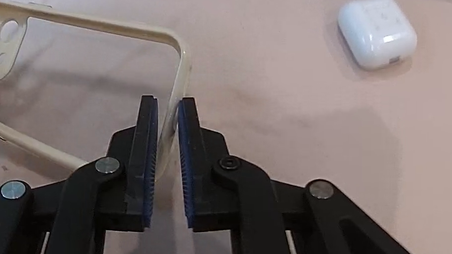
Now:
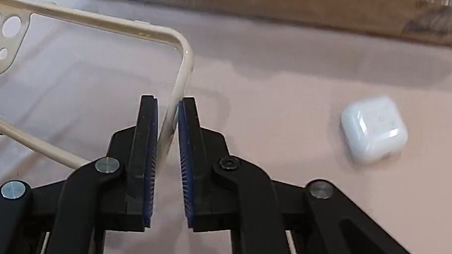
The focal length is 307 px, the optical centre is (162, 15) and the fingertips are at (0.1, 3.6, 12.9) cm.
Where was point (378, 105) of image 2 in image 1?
[379, 3]
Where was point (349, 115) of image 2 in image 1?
[347, 13]
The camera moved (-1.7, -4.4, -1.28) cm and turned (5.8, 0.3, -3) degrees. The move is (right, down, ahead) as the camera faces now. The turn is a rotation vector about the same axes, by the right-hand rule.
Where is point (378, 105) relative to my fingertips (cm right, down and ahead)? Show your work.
Match in image 1: (379, 3)
Lens distortion: too large to triangulate
Depth ≈ 15.5 cm
Right of the camera ≈ 13.8 cm
Down from the camera ≈ 5.8 cm
Offset = (right, down, depth) - fingertips = (13.8, 5.8, 15.5) - (0.1, 3.6, 12.9) = (13.7, 2.2, 2.6) cm
Between the fingers? no
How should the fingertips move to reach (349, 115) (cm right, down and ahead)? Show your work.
Match in image 1: (347, 13)
Lens distortion: too large to triangulate
Depth ≈ 16.1 cm
Right of the camera ≈ 11.9 cm
Down from the camera ≈ 6.4 cm
Offset = (right, down, depth) - fingertips = (11.9, 6.4, 16.1) - (0.1, 3.6, 12.9) = (11.8, 2.8, 3.2) cm
Between the fingers? no
